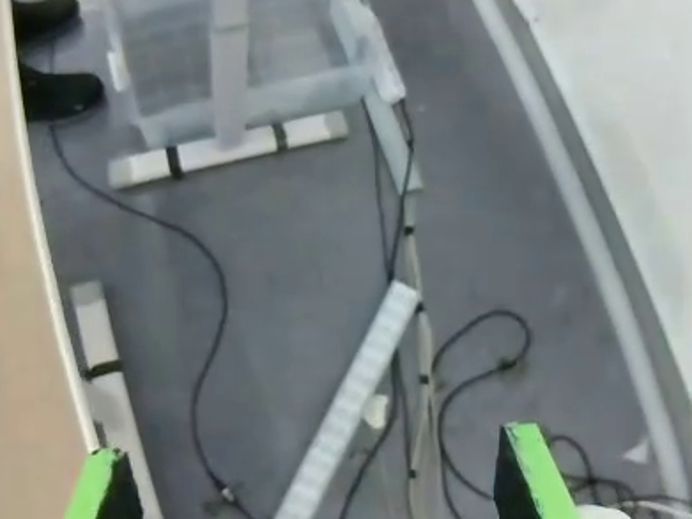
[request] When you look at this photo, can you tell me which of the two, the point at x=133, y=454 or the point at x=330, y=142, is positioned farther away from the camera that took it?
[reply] the point at x=330, y=142
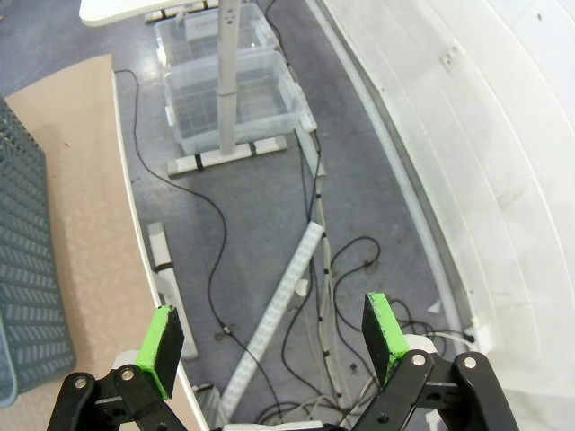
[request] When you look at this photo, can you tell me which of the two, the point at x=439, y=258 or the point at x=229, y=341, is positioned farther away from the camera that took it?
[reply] the point at x=439, y=258
